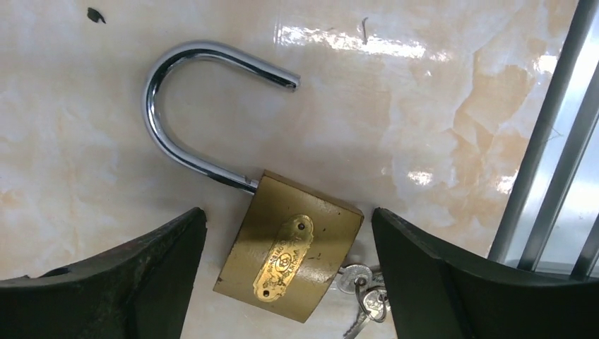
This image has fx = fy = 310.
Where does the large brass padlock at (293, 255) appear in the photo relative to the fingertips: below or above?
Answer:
The large brass padlock at (293, 255) appears below the fingertips in the photo.
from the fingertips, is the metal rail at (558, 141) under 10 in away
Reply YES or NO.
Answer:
YES
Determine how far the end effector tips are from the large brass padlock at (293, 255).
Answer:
About 20 mm straight-line.
